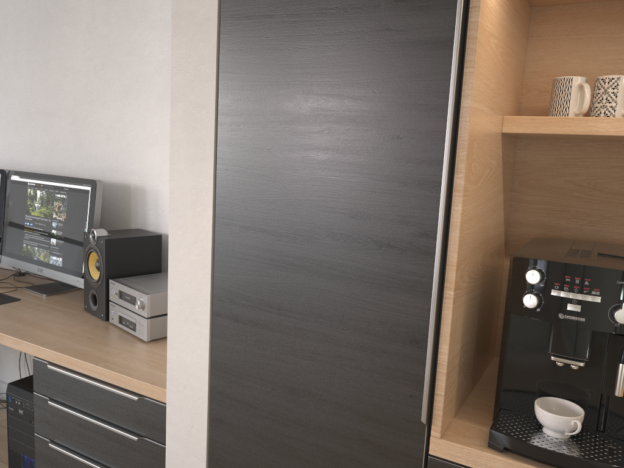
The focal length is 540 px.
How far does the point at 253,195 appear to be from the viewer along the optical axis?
1324mm

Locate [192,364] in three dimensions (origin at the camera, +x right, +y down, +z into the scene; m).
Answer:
(-0.33, 0.36, 1.48)

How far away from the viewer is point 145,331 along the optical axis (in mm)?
1893

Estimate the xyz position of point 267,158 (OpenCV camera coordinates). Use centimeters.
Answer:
(-11, -18, 129)

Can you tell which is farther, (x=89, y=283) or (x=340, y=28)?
(x=89, y=283)

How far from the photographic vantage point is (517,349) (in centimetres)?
119

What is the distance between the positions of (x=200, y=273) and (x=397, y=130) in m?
0.64

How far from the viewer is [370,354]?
47.7 inches

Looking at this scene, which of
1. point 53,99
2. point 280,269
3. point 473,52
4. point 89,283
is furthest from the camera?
point 53,99

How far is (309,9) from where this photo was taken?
1.20 m

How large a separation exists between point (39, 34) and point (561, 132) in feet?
7.82

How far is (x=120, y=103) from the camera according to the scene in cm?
235

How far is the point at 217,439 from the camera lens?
1.46m

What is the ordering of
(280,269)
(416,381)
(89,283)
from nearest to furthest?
(416,381), (280,269), (89,283)

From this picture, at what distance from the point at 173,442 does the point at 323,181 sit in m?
0.89

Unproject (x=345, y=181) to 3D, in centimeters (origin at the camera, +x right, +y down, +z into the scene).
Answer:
(7, -12, 120)

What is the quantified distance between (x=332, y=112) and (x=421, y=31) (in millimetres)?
250

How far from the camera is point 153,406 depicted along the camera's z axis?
5.17ft

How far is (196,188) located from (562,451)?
1020 mm

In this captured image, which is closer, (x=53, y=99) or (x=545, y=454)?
(x=545, y=454)

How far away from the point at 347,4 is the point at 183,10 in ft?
1.51

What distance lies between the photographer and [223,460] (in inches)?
57.6

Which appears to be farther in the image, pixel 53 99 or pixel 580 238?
pixel 53 99
